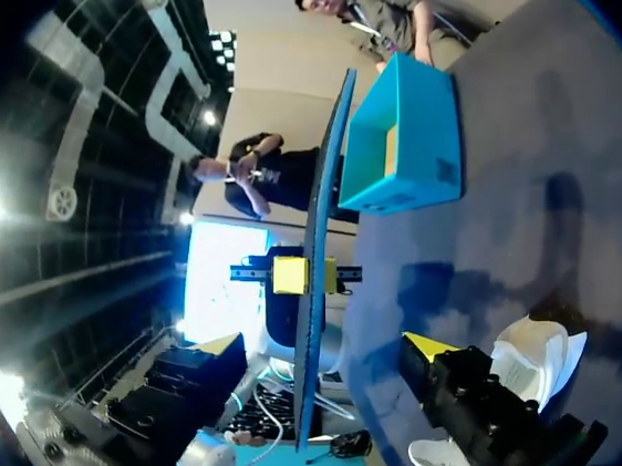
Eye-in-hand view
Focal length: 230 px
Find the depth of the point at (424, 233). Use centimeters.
46.4 cm

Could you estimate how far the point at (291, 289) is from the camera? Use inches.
5.6 in

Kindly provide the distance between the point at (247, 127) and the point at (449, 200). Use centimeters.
219.1 cm

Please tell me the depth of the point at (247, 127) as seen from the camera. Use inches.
83.3 in

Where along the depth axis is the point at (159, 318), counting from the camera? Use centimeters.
449.6 cm

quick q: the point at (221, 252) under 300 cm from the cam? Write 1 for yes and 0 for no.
1

